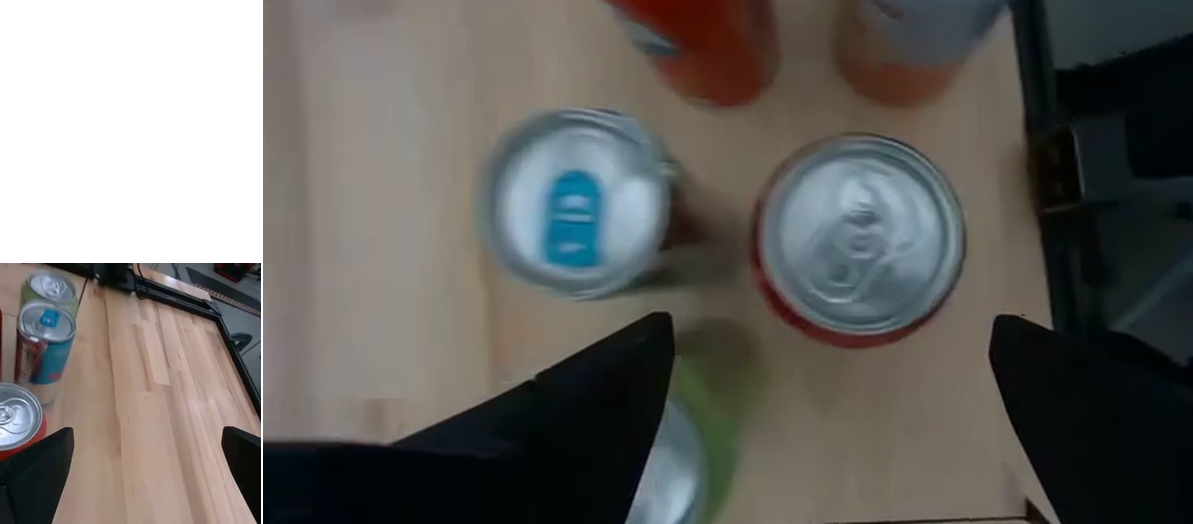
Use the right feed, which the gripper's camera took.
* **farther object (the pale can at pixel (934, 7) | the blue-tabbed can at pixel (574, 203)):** the pale can
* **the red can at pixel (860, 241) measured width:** 59 mm
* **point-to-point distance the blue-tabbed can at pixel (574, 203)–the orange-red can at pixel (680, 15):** 76 mm
